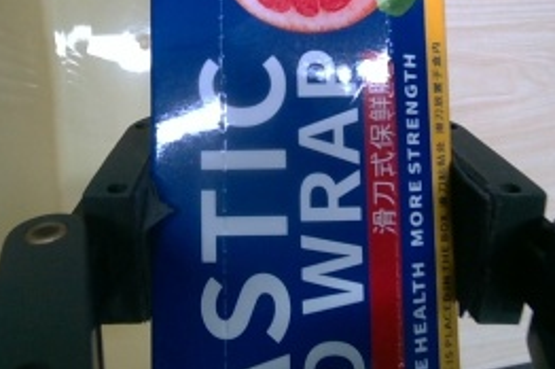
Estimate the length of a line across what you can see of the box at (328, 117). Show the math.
Actual size ≈ 5.2 cm
Endpoints: (155, 119), (447, 116)
Size in the image = √((447 − 155)² + (119 − 116)²) = 292 px
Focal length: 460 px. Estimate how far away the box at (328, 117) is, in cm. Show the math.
Distance = focal length × actual size / size in the image = 460 × 5.2 / 292 = 8.2 cm
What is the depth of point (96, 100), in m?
0.337
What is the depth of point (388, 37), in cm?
8.3
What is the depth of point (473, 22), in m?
0.384
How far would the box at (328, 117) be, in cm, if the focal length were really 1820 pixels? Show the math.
Distance = focal length × actual size / size in the image = 1820 × 5.2 / 292 = 32.4 cm
